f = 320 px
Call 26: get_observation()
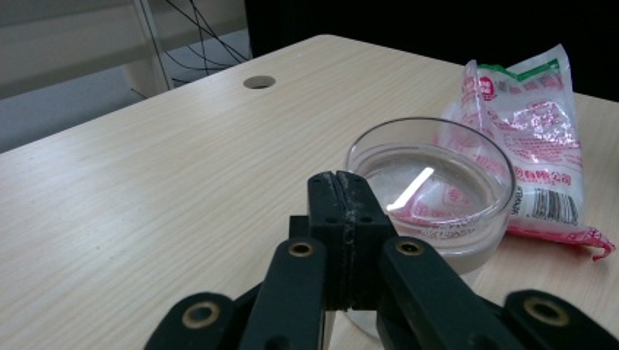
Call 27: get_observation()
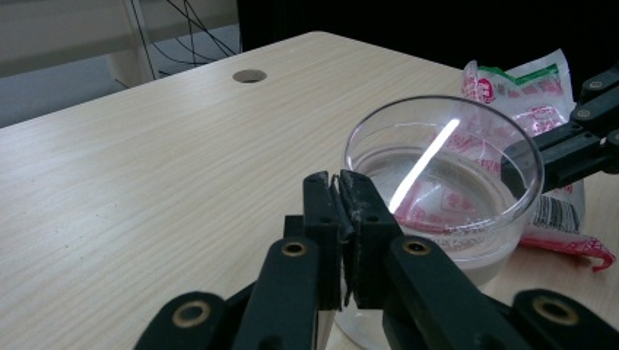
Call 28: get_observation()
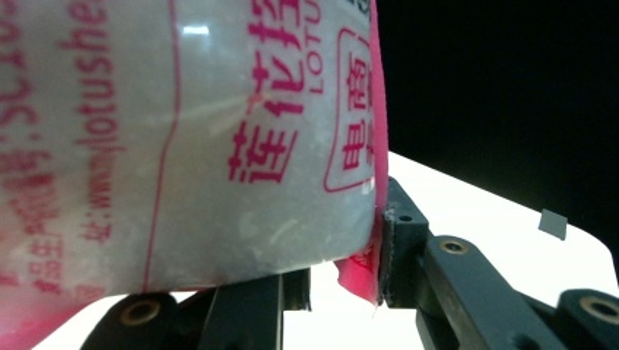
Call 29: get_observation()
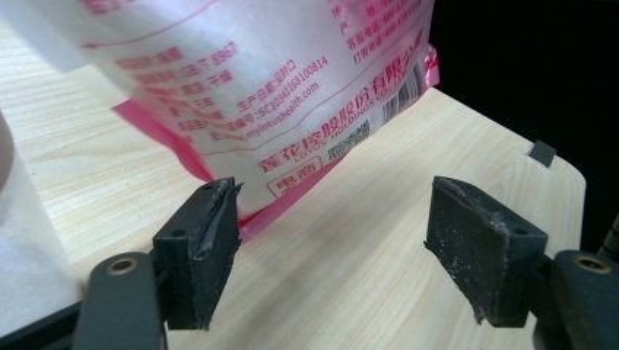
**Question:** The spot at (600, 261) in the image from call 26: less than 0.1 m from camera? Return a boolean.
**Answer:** False

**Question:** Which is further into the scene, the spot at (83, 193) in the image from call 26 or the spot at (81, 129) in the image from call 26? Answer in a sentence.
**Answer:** When the spot at (83, 193) in the image from call 26 and the spot at (81, 129) in the image from call 26 are compared by camera distance, the farther is the spot at (81, 129) in the image from call 26.

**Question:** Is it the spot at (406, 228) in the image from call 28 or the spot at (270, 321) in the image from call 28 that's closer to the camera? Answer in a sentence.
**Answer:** Looking at the spot at (406, 228) in the image from call 28 and the spot at (270, 321) in the image from call 28, the camera sits closer to the spot at (270, 321) in the image from call 28.

